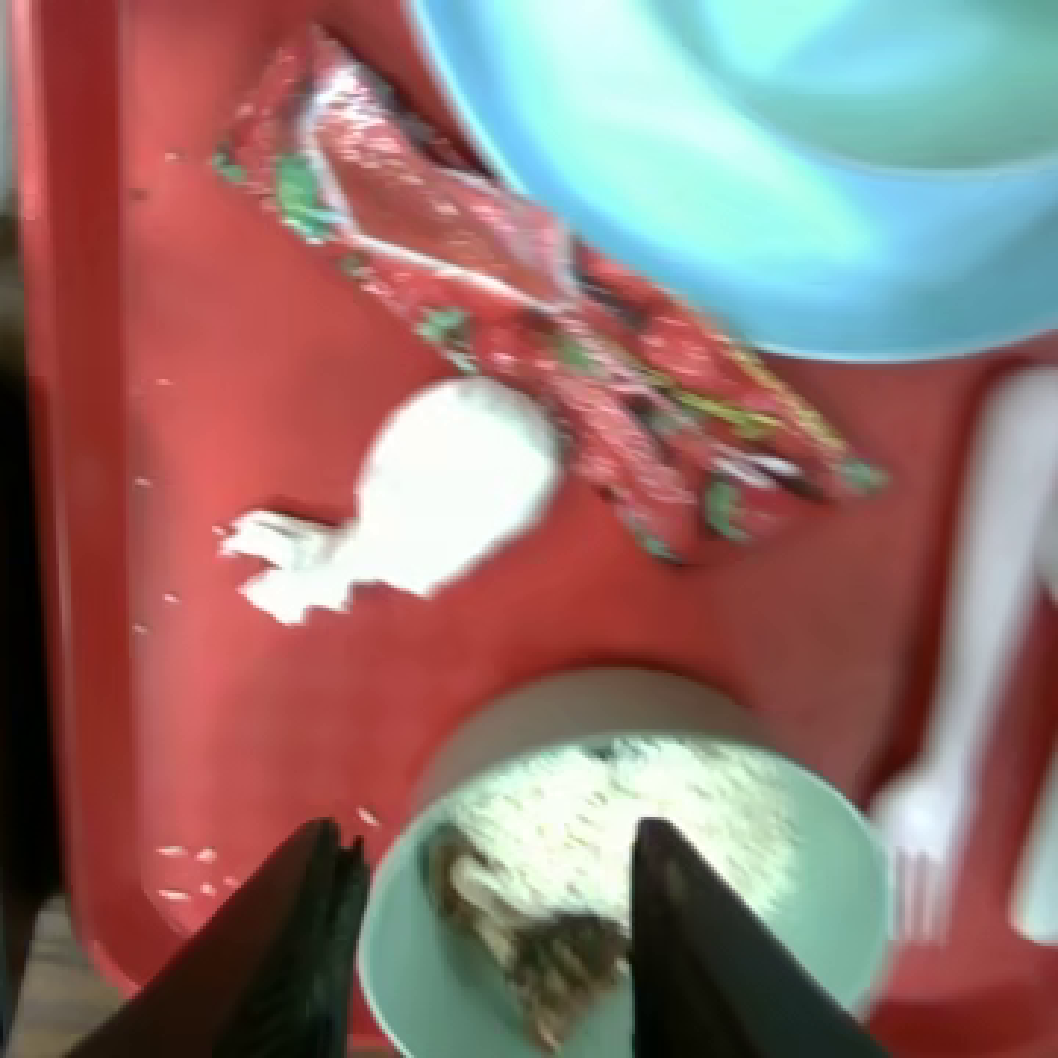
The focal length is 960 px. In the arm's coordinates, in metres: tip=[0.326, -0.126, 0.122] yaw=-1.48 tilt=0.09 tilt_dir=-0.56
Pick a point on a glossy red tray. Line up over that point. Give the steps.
Glossy red tray: pixel (221, 368)
Where the gripper would land: (462, 470)
Error right in the image ≈ -0.051 m
Error up in the image ≈ 0.022 m
Image right, in the arm's axes = (cos(yaw), sin(yaw)) = (cos(-1.48), sin(-1.48)) = (0.091, -0.996)
Image up, in the arm's axes = (-sin(yaw), cos(yaw)) = (0.996, 0.091)
Move = error right × image right + error up × image up = -0.051 × (0.091, -0.996) + 0.022 × (0.996, 0.091) = (0.017, 0.053) m
New position = tip + move = (0.326, -0.126) + (0.017, 0.053) = (0.343, -0.073) m
Distance to move = √(0.017² + 0.053²) = 0.056 m
Already lined up (within 0.02 m)? 0.056 ≥ 0.02, so no
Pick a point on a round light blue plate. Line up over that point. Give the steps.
Round light blue plate: pixel (856, 265)
Where the gripper would land: (462, 470)
Error right in the image ≈ 0.080 m
Error up in the image ≈ 0.046 m
Image right, in the arm's axes = (cos(yaw), sin(yaw)) = (cos(-1.48), sin(-1.48)) = (0.091, -0.996)
Image up, in the arm's axes = (-sin(yaw), cos(yaw)) = (0.996, 0.091)
Move = error right × image right + error up × image up = 0.080 × (0.091, -0.996) + 0.046 × (0.996, 0.091) = (0.053, -0.075) m
New position = tip + move = (0.326, -0.126) + (0.053, -0.075) = (0.379, -0.201) m
Distance to move = √(0.053² + (-0.075)²) = 0.092 m
Already lined up (within 0.02 m)? 0.092 ≥ 0.02, so no
